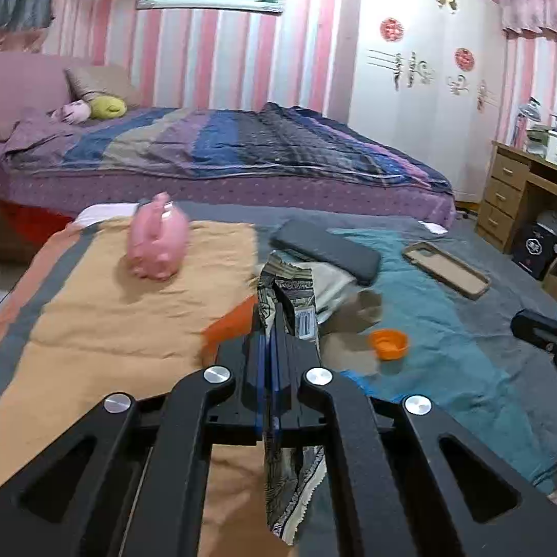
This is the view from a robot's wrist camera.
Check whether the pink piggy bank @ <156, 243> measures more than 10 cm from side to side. No.
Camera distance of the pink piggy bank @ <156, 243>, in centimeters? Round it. 33 cm.
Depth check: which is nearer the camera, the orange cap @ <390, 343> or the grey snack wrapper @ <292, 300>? The grey snack wrapper.
